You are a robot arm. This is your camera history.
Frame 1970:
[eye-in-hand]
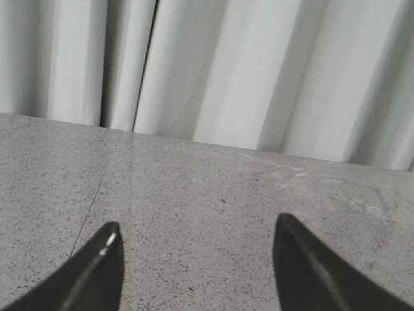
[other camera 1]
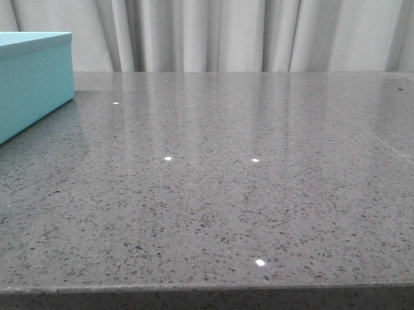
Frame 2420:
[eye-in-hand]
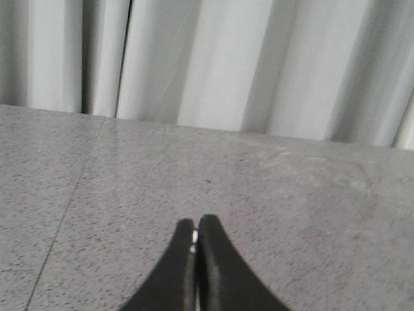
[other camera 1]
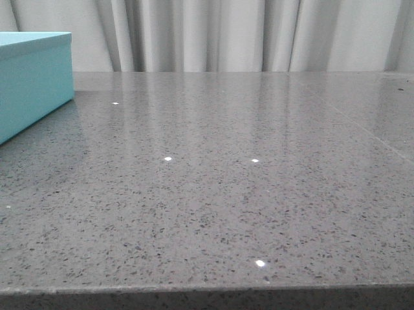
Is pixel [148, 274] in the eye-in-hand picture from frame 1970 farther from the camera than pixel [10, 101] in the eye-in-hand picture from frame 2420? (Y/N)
N
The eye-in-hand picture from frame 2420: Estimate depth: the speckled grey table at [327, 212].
529 mm
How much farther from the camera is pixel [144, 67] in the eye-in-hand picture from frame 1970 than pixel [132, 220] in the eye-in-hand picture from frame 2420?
219 mm
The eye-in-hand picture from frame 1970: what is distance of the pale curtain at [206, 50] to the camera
694 mm
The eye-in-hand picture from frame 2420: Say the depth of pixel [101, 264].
380 mm
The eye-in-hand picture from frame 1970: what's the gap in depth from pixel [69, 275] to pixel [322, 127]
666 mm
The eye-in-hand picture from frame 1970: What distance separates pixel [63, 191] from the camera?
501 mm
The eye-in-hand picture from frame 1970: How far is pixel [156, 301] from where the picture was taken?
373 mm
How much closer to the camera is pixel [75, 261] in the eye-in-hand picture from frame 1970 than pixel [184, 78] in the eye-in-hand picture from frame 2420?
643 mm
